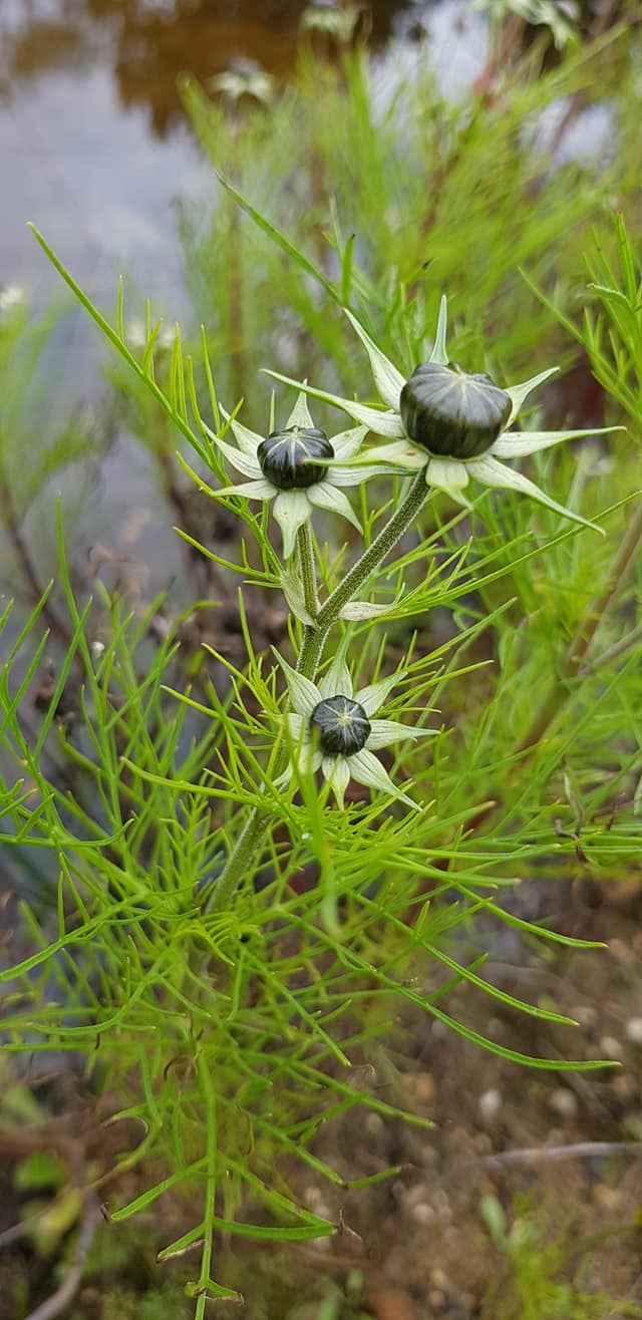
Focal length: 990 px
the star-shaped bract near (442, 460) major axis length: 3 cm.
the star-shaped bract near (442, 460) depth from viewpoint: 8 cm.
